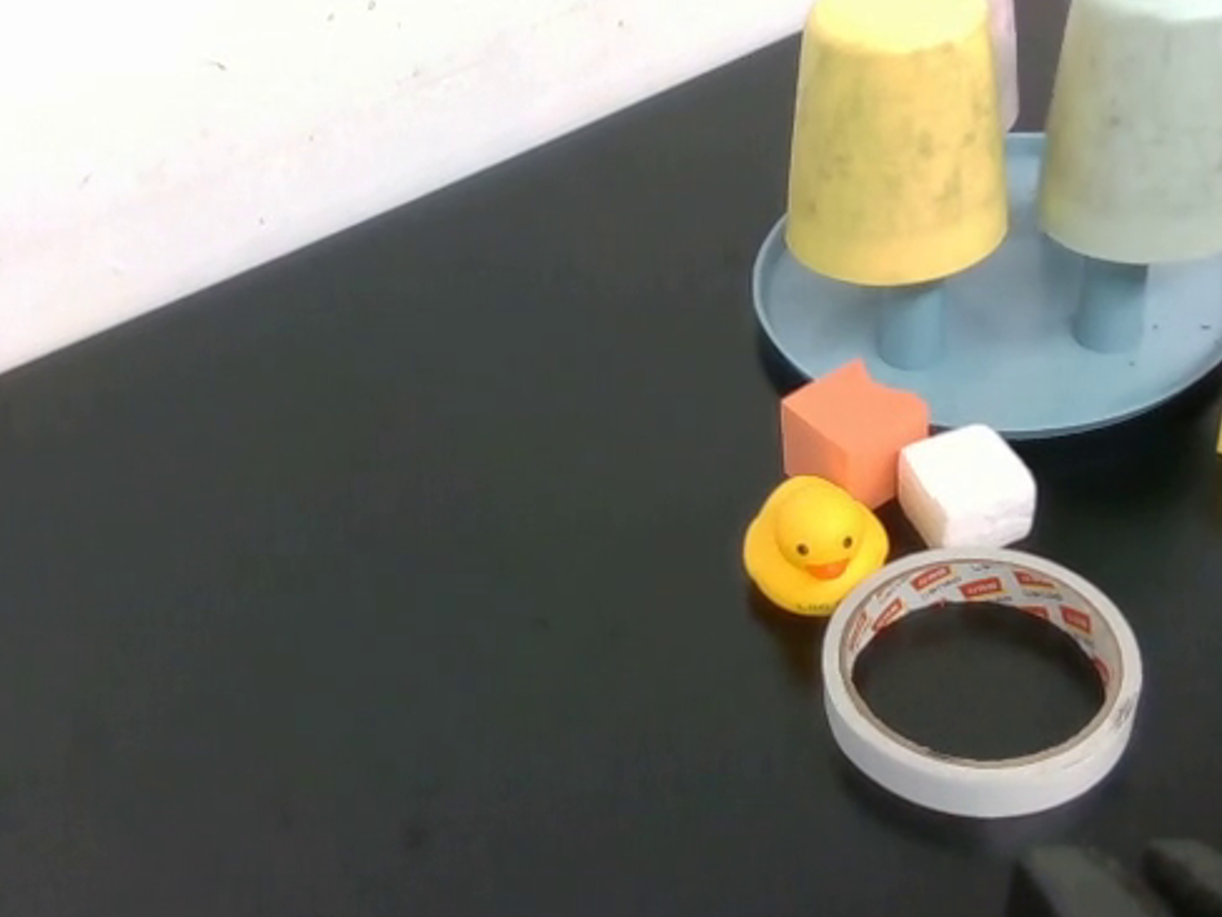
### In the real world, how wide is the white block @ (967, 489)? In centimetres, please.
4 centimetres

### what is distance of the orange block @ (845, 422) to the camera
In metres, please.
0.52 metres

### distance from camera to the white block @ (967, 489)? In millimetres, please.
505 millimetres

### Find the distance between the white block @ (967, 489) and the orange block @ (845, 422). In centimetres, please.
5 centimetres

